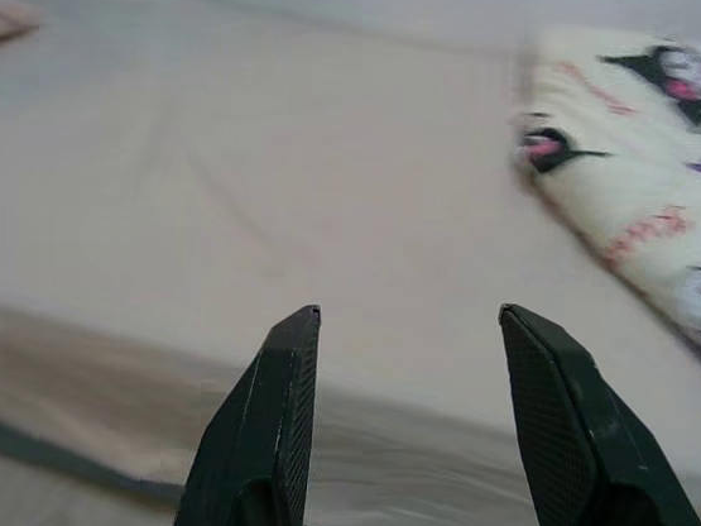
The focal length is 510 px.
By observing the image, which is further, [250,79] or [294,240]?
[250,79]

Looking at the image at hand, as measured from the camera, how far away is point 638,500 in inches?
2.49

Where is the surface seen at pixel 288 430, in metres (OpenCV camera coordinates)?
(-0.009, 0.024, 0.074)

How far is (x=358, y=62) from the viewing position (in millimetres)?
947

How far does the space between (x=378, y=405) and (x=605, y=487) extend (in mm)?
422

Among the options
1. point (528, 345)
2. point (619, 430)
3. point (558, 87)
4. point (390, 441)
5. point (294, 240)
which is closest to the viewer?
point (619, 430)

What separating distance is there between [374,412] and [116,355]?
261 mm

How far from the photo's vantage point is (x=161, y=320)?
0.517 meters

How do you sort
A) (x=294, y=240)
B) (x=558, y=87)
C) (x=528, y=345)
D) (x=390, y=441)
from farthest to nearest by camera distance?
(x=558, y=87)
(x=294, y=240)
(x=390, y=441)
(x=528, y=345)

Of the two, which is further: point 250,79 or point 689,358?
point 250,79

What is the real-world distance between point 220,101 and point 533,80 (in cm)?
52.5

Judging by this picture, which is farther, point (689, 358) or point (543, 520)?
point (689, 358)

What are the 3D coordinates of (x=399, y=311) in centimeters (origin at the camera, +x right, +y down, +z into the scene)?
(5.2, 5.1, 54.1)

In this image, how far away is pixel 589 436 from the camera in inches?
2.77

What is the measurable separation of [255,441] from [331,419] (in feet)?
1.415

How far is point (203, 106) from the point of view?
81.1cm

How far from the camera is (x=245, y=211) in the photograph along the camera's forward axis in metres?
0.638

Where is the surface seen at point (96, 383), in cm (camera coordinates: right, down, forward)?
(-26.6, 12.6, 54.0)

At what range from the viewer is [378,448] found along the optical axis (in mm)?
491

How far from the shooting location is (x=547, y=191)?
659 mm

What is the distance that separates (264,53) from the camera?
3.083 feet

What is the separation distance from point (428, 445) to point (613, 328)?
0.238m

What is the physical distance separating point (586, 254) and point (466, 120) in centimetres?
32.5
